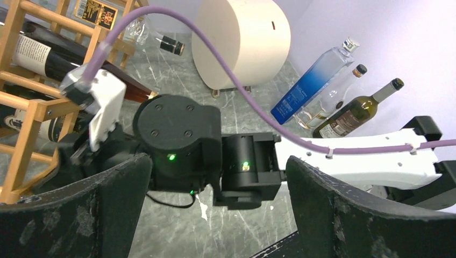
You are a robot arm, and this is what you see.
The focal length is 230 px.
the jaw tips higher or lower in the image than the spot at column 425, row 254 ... higher
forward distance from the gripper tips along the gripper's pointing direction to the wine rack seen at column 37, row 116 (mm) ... 71
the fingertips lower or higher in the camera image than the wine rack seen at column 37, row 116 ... lower
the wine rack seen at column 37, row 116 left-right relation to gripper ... left
